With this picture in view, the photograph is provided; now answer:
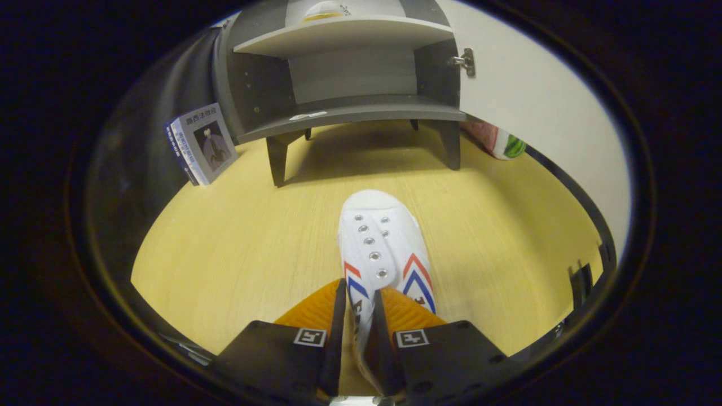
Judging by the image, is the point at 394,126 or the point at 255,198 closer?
the point at 255,198

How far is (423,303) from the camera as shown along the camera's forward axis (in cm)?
12.7

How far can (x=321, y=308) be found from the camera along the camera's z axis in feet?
0.33

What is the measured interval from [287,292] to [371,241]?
0.12 meters

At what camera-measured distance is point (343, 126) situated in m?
0.52

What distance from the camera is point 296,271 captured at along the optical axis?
0.19m

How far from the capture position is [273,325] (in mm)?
68

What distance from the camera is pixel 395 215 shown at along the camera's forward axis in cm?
19.1

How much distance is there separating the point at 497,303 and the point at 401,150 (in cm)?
36.7

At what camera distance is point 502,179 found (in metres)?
0.30

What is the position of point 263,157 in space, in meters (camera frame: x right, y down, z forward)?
(-0.281, -0.168, 0.434)

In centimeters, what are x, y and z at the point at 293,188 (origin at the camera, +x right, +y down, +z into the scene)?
(-12.6, -4.4, 30.5)

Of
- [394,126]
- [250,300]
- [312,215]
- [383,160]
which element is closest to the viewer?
[250,300]

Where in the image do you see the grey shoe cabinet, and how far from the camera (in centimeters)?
(350, 107), 26.0 centimeters

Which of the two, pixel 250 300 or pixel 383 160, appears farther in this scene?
pixel 383 160

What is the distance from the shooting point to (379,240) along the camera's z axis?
0.17m

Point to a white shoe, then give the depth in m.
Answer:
[379,243], 0.162 m

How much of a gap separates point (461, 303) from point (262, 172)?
0.45 metres

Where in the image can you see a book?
(202,144)

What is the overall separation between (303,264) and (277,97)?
39.1 cm
